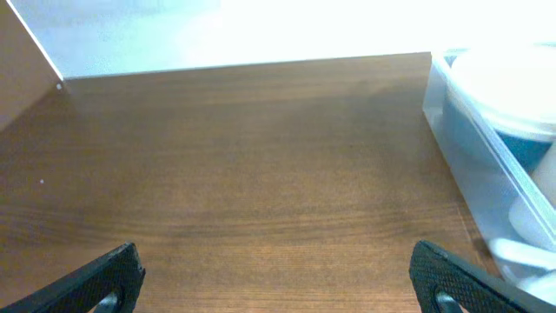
> What left-right shift would put the TCP in line with the container located at [463, 149]?
A: right: 20.2 cm B: left: 20.2 cm
A
> Give the along-axis distance from the fingertip plane to the container located at [463, 149].
A: 20.8 cm B: 13.8 cm C: 47.4 cm D: 31.4 cm
A
